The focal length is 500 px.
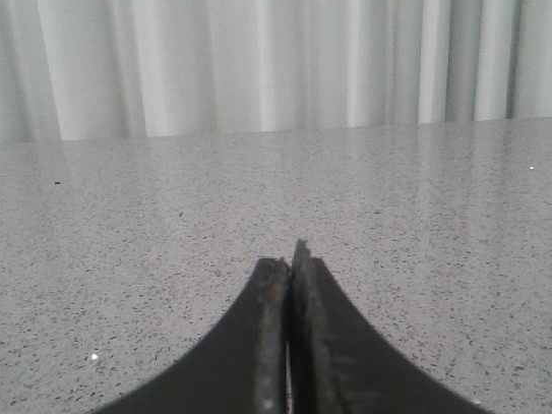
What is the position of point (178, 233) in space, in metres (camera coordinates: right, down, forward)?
(-0.080, 0.022, 0.417)

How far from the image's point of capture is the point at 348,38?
70.6cm

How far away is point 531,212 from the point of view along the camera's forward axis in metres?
0.41

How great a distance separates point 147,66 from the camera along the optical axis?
71.3 centimetres

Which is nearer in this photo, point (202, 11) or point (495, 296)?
point (495, 296)

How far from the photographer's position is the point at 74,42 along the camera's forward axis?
70.6 cm

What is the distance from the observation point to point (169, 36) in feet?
2.29

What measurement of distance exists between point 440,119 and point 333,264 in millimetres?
481

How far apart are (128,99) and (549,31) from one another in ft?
2.06

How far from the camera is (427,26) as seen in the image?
2.294ft

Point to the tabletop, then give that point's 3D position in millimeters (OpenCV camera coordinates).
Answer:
[171,244], at (-82, 29, 397)

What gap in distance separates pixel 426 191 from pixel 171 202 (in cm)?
24.6

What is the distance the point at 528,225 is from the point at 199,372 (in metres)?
0.38

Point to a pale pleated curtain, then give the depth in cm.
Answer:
(272, 41), 69.7 cm

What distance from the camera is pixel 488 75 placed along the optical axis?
72.5 centimetres

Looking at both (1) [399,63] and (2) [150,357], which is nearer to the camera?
(2) [150,357]

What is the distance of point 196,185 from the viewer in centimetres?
52.7

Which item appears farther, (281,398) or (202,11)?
(202,11)

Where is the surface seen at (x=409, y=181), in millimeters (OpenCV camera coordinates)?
(136, -26, 503)
